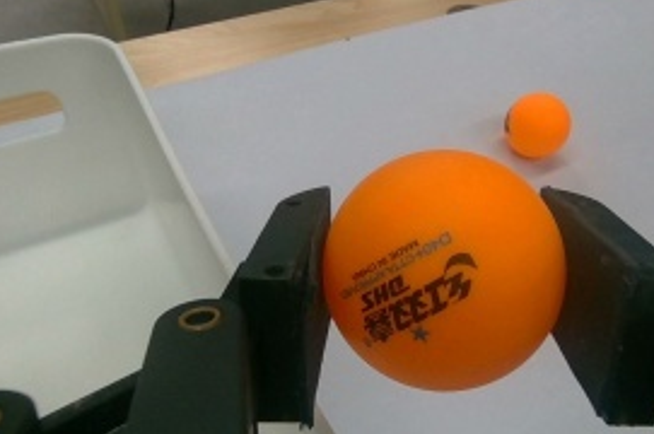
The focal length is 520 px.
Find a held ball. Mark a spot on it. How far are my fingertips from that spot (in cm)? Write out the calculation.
Where the fingertips would meet: at (428, 254), depth ≈ 11.2 cm
Held ball: at (445, 268), depth ≈ 8.2 cm
Ahead = object depth - fingertip depth = 8.2 - 11.2 = -3.0 cm
Right of the fingertips ≈ 0.0 cm
Down from the fingertips ≈ 0.1 cm
Distance = √(ahead² + right² + down²) = √((-3.0)² + 0.0² + 0.1²) = 3.0 cm
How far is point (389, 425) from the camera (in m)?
0.218
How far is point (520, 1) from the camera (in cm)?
48.7
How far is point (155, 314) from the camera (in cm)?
24.0
